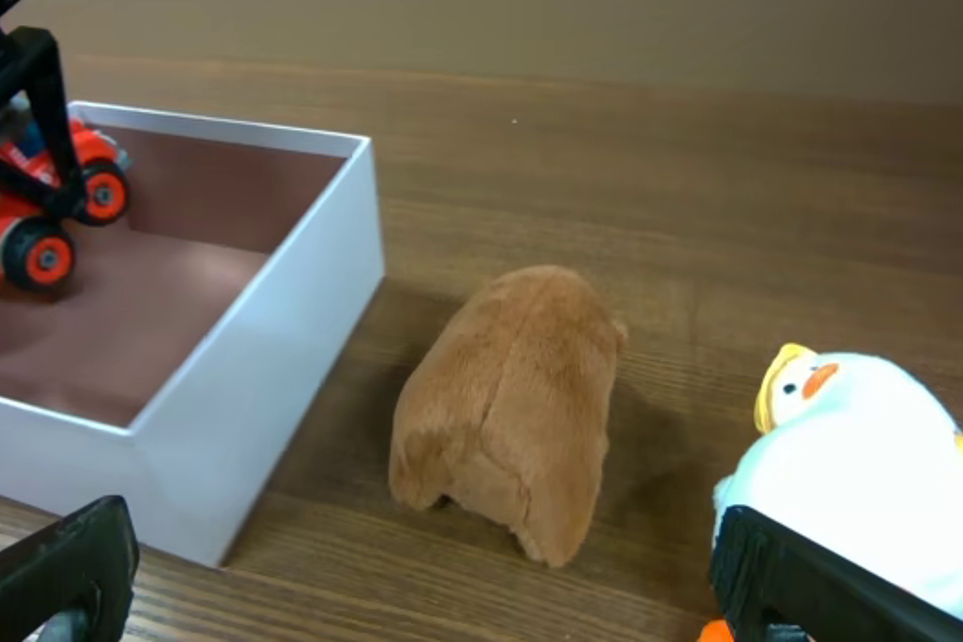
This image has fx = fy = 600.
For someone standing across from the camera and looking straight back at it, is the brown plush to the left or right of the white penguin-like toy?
right
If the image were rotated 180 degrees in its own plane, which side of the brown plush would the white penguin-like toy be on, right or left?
left
